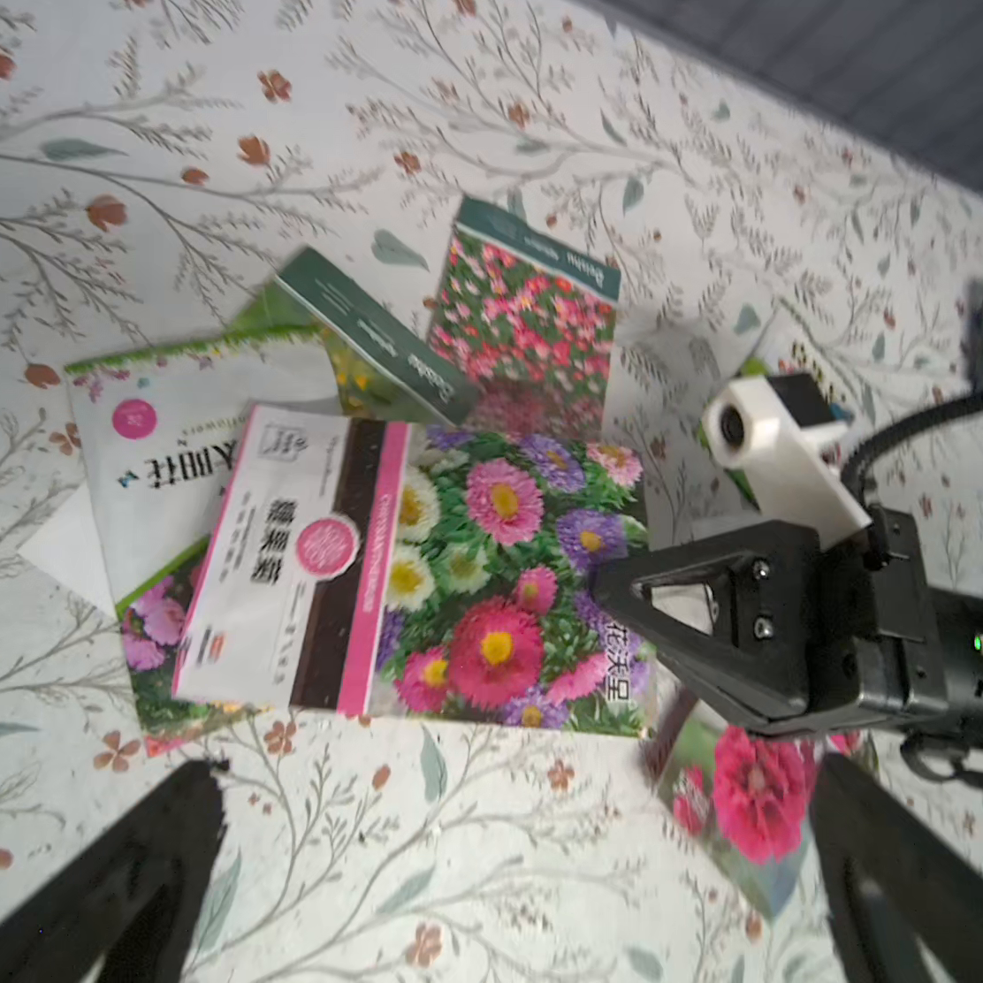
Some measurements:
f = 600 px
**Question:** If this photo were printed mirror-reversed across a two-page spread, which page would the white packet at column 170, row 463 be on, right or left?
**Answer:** right

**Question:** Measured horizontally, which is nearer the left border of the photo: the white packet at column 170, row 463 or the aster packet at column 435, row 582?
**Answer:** the white packet

